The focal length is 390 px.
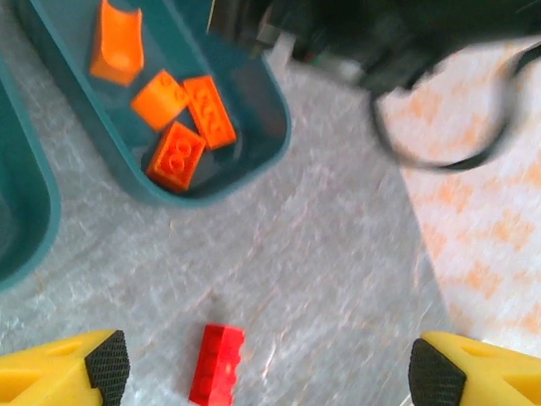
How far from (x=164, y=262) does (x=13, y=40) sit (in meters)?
0.203

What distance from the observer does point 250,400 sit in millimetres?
353

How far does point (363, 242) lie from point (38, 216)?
0.367m

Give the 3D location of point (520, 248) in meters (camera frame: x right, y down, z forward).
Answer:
(0.347, 0.063, 0.543)

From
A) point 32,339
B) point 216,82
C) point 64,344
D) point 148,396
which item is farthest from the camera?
point 216,82

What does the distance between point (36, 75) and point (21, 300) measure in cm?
16.5

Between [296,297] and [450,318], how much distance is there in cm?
31.2

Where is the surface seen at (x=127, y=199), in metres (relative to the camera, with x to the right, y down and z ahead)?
(-0.117, -0.003, 0.317)

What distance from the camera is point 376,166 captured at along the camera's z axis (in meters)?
0.541

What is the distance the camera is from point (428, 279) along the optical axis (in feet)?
1.874

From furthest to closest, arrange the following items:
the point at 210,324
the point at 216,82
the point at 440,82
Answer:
the point at 440,82 → the point at 216,82 → the point at 210,324

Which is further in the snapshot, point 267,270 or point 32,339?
point 267,270

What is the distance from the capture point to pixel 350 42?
0.175 metres

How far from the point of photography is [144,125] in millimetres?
334

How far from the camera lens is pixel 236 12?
199 mm

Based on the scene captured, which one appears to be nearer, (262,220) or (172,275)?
(172,275)

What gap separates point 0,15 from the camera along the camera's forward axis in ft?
0.923

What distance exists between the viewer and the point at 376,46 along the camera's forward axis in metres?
0.167

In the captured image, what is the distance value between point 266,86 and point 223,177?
0.092m

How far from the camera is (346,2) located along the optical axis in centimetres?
16.5

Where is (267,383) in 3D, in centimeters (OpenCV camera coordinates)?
(-0.3, 17.0, 36.7)

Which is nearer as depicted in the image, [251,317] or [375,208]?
[251,317]

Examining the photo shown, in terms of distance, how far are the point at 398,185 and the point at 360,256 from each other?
141mm
